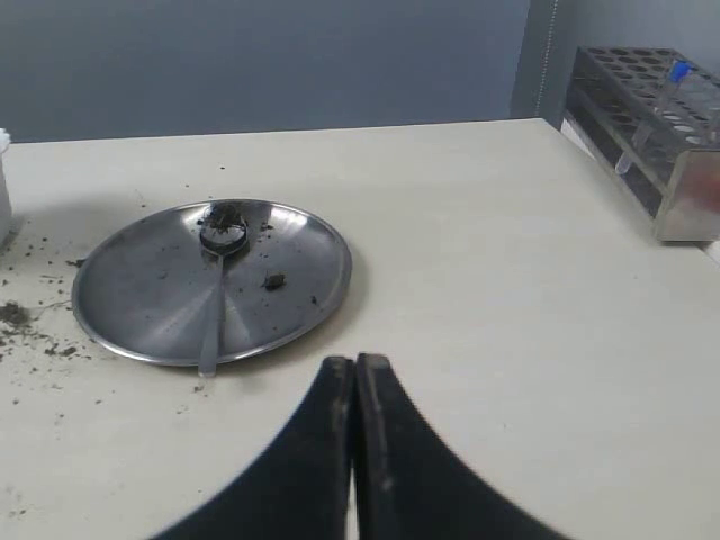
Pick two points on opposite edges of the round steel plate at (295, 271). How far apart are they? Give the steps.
Physical size ≈ 19.9 cm
Edge pixels: (84, 329), (339, 235)
Size in the image = √((339 − 84)² + (329 − 235)²) = 272 px
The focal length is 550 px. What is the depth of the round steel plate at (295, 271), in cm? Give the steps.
Depth = focal length × physical size ÷ size in the image = 550 × 19.9 ÷ 272 = 40.2 cm
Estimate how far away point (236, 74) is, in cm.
86.6
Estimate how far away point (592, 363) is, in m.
0.37
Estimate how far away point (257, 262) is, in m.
0.45
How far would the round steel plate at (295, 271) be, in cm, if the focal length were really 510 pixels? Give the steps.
Depth = focal length × physical size ÷ size in the image = 510 × 19.9 ÷ 272 = 37.3 cm
